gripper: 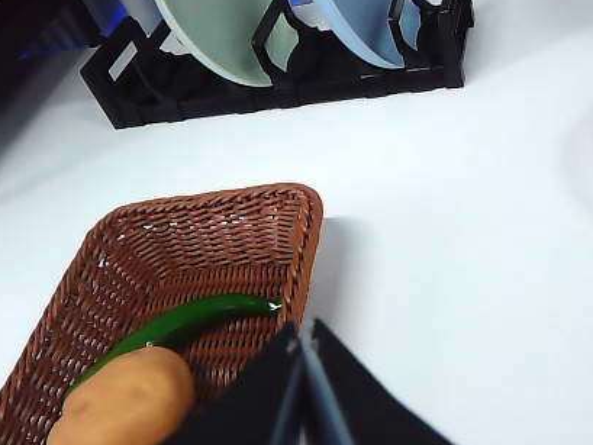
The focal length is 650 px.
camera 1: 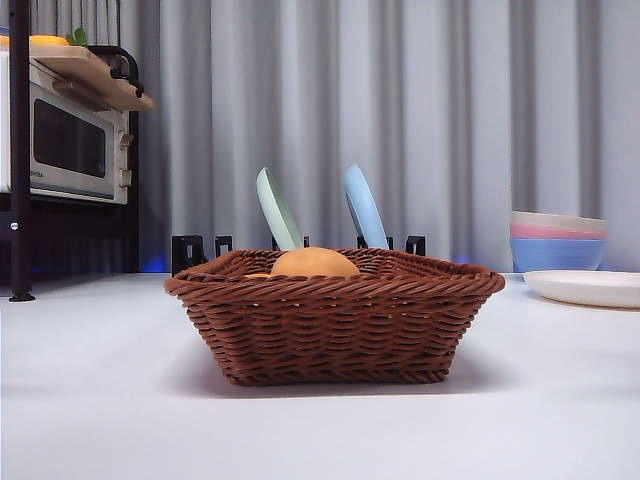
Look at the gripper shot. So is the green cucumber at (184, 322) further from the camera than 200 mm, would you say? yes
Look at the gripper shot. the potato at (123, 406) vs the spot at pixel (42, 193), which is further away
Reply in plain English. When the potato at (123, 406) and the spot at pixel (42, 193) are compared by camera distance, the farther is the spot at pixel (42, 193).
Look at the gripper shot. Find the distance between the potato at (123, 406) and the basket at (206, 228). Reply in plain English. Measured in 3D, the distance from the potato at (123, 406) to the basket at (206, 228) is 164 mm.
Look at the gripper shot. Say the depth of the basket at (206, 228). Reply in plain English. From the lens, the basket at (206, 228) is about 496 mm away.
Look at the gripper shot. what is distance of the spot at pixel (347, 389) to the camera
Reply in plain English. The photo places the spot at pixel (347, 389) at a depth of 98 mm.
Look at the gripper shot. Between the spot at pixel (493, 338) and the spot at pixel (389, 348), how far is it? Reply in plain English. The spot at pixel (389, 348) and the spot at pixel (493, 338) sit about 65 mm from each other.
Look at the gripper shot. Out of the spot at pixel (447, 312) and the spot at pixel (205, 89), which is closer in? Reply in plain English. Of the spot at pixel (447, 312) and the spot at pixel (205, 89), the lower depth value goes to the spot at pixel (447, 312).
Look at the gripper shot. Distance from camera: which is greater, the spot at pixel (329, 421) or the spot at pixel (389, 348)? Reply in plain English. Out of the spot at pixel (329, 421) and the spot at pixel (389, 348), the one further from the camera is the spot at pixel (389, 348).
